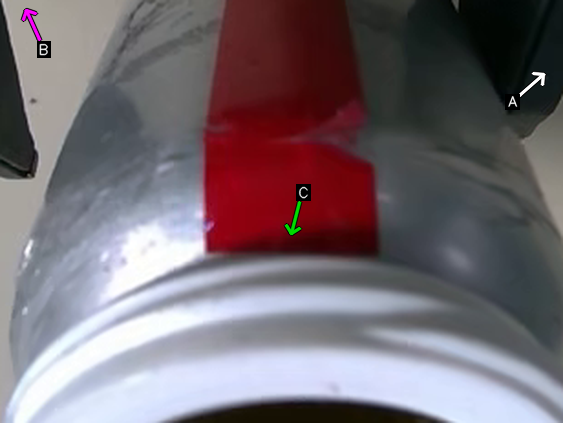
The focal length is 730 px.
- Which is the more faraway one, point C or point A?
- Point A
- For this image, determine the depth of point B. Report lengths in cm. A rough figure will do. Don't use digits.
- Fifteen centimetres
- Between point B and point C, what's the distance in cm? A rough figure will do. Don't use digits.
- Eleven centimetres
